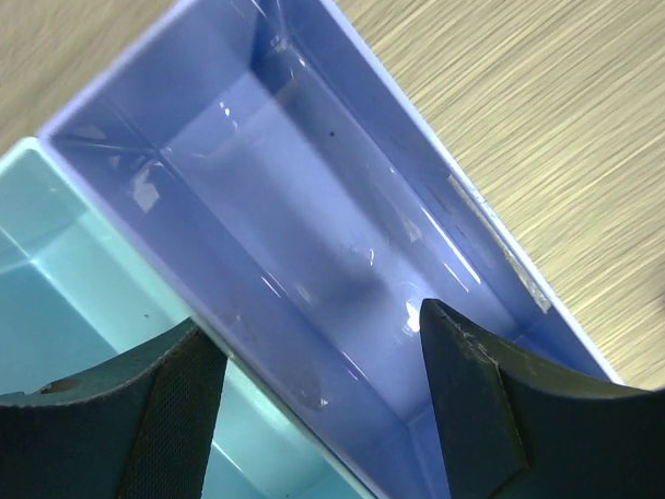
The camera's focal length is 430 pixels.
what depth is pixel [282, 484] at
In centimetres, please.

Pixel [282, 484] sits about 19.7 cm away.

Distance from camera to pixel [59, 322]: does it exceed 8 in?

nope

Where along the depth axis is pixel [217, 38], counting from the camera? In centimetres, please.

Roughly 12.4 cm from the viewpoint.

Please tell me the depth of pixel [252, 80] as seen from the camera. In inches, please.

Maybe 6.4 in.

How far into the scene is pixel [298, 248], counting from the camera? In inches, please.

Maybe 6.9 in.

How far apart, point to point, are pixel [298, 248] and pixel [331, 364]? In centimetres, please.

Estimated: 4.8 cm.

